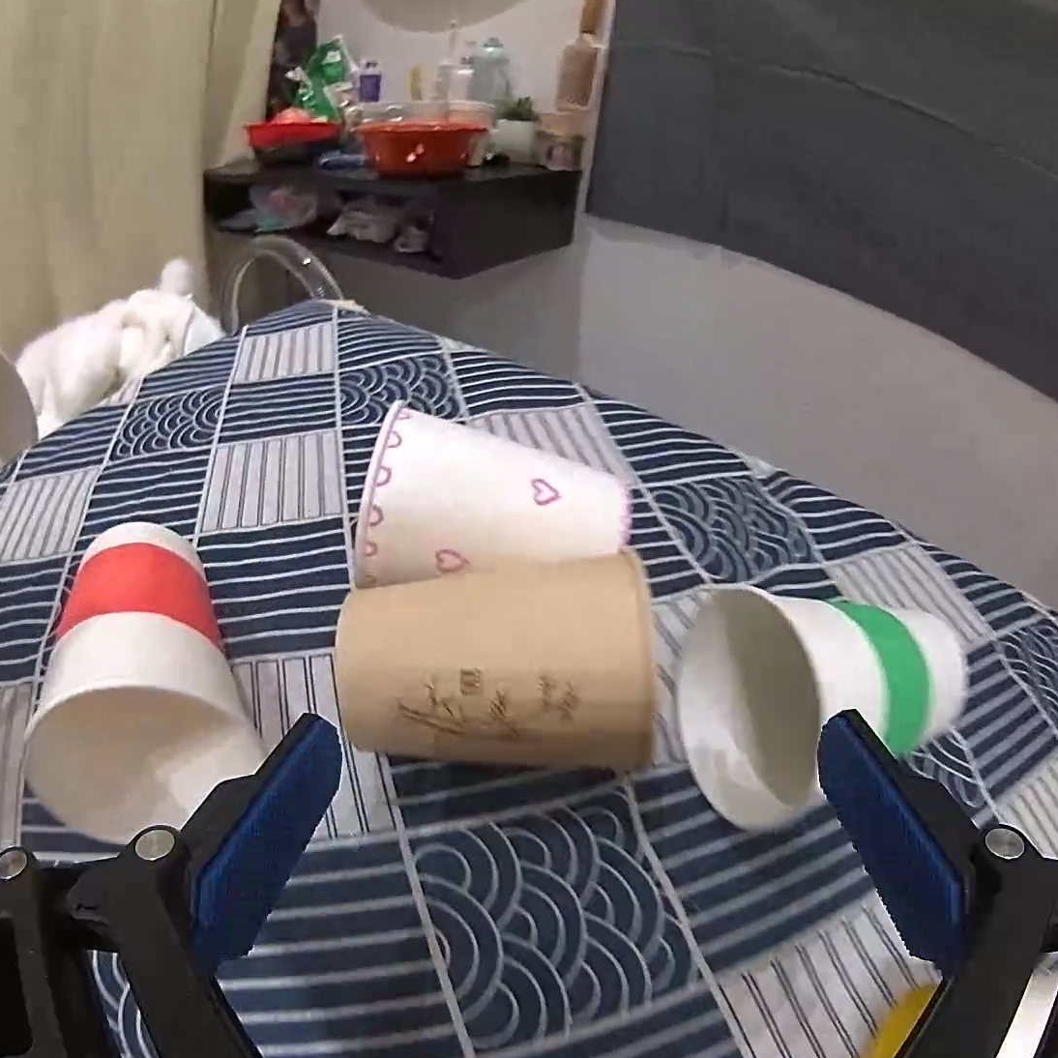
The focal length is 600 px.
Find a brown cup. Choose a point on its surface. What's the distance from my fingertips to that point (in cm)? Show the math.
Where the fingertips would meet: pixel (576, 715), depth ≈ 12.9 cm
Brown cup: pixel (512, 665), depth ≈ 15.0 cm
Forward = object depth - fingertip depth = 15.0 - 12.9 = 2.1 cm
Right of the fingertips ≈ -1.6 cm
Down from the fingertips ≈ -0.7 cm
Straight-line distance = sqrt(forward^2 + right^2 + down^2) = sqrt(2.1^2 + (-1.6)^2 + (-0.7)^2) = 2.7 cm
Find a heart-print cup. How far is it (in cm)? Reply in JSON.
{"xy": [457, 499], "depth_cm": 19.0}
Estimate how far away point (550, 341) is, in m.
1.033
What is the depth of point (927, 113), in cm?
51.0
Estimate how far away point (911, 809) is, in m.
0.074
